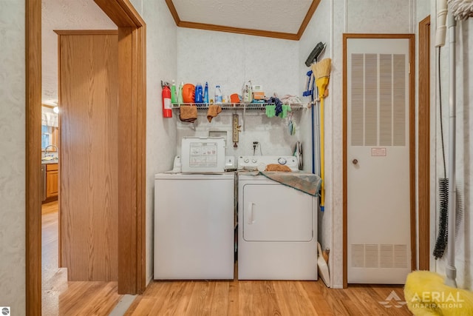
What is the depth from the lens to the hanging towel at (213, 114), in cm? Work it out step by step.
Edge pixels: (220, 106), (207, 119)
Physical size across the line of sight ~ 20.2 cm
Size in pixels = sqrt((220 - 207)**2 + (119 - 106)**2) = 18 px
Focal length ~ 220 px
Depth = focal length * physical size / size in pixels = 220 * 20.2 / 18 = 246.9 cm
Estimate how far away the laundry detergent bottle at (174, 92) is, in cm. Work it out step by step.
Edge pixels: (173, 80), (174, 103)
Physical size across the line of sight ~ 24.9 cm
Size in pixels = sqrt((174 - 173)**2 + (103 - 80)**2) = 23 px
Depth = focal length * physical size / size in pixels = 220 * 24.9 / 23 = 238.2 cm
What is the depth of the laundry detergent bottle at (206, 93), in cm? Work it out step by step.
Edge pixels: (206, 81), (206, 103)
Physical size across the line of sight ~ 24.5 cm
Size in pixels = 103 - 81 = 22 px
Depth = focal length * physical size / size in pixels = 220 * 24.5 / 22 = 245.0 cm
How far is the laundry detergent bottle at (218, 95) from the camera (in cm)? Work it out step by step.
Edge pixels: (218, 85), (218, 103)
Physical size across the line of sight ~ 20.7 cm
Size in pixels = 103 - 85 = 18 px
Depth = focal length * physical size / size in pixels = 220 * 20.7 / 18 = 253.0 cm
